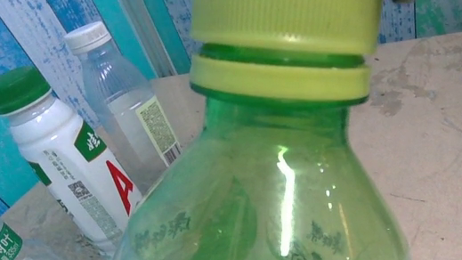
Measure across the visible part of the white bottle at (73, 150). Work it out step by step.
Actual size: about 5.2 cm
Edges: (40, 177), (95, 134)
Apparent size = sqrt((95 - 40)^2 + (177 - 134)^2) = 70 px
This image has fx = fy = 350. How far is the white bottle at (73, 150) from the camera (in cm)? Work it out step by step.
Distance = focal length * actual size / apparent size = 350 * 5.2 / 70 = 26.0 cm
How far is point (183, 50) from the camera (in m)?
0.812
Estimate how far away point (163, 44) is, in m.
0.813
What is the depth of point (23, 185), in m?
0.571
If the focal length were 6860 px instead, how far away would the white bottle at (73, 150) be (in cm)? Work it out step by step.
Distance = focal length * actual size / apparent size = 6860 * 5.2 / 70 = 509.6 cm
